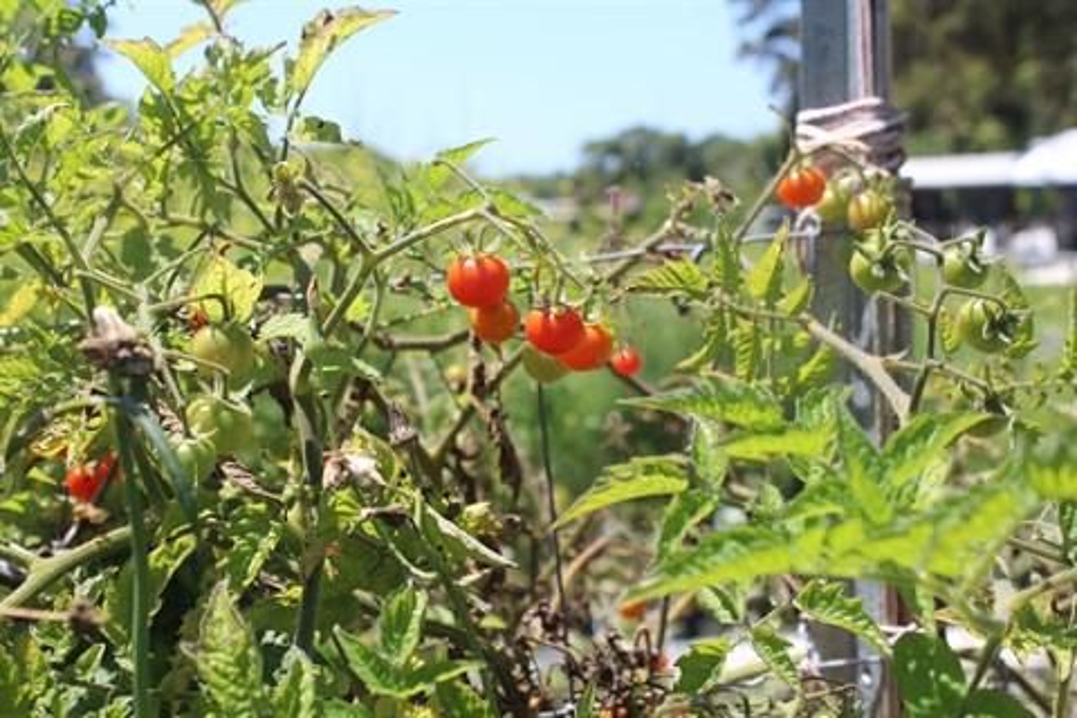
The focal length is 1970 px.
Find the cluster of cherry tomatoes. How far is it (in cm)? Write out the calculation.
Pixel: (539, 326)
Opposite edges: (447, 274), (629, 375)
Size in pixels = √((629 − 447)² + (375 − 274)²) = 208 px
Real size ≈ 8.9 cm
Depth = focal length × real size / size in pixels = 1970 × 8.9 / 208 = 84.3 cm
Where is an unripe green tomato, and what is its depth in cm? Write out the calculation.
Pixel: (221, 422)
Opposite edges: (187, 407), (250, 438)
Size in pixels = √((250 − 187)² + (438 − 407)²) = 70 px
Real size ≈ 2.6 cm
Depth = focal length × real size / size in pixels = 1970 × 2.6 / 70 = 73.2 cm
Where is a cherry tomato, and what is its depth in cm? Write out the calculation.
Pixel: (479, 279)
Opposite edges: (447, 283), (510, 277)
Size in pixels = √((510 − 447)² + (283 − 277)²) = 63 px
Real size ≈ 2.6 cm
Depth = focal length × real size / size in pixels = 1970 × 2.6 / 63 = 81.3 cm
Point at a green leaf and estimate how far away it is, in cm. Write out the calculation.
Pixel: (721, 402)
Opposite edges: (622, 400), (779, 409)
Size in pixels = √((779 − 622)² + (409 − 400)²) = 157 px
Real size ≈ 5.0 cm
Depth = focal length × real size / size in pixels = 1970 × 5.0 / 157 = 62.7 cm
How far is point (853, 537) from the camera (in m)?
0.554
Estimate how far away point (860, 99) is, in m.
1.083
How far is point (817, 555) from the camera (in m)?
0.555
